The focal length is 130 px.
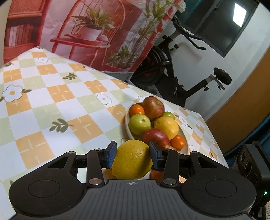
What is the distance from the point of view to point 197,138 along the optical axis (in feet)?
1.461

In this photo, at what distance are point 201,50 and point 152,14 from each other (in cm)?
74.9

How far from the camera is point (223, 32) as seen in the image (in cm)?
99.1

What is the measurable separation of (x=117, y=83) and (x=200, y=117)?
0.508 m

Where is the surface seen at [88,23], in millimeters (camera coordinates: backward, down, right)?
(-572, -535, -256)

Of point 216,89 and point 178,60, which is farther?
point 178,60

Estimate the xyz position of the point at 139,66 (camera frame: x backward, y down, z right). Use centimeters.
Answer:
(-139.2, -55.0, 8.7)

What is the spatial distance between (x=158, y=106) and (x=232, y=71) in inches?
53.21

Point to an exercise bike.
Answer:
(170, 74)

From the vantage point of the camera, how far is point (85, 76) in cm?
35.5

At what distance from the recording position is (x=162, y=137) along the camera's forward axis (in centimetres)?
23.5

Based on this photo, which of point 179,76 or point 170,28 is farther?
point 179,76

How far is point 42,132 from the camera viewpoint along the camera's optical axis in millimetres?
179

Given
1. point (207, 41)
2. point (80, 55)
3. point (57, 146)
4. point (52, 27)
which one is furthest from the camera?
point (207, 41)

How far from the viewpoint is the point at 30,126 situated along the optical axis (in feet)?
0.556

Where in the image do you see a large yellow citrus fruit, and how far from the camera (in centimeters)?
[132, 161], 14.3 centimeters

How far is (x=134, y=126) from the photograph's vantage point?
0.874 ft

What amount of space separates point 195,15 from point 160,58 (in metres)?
0.962

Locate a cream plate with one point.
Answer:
(127, 125)

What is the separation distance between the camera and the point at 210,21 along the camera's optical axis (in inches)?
41.73
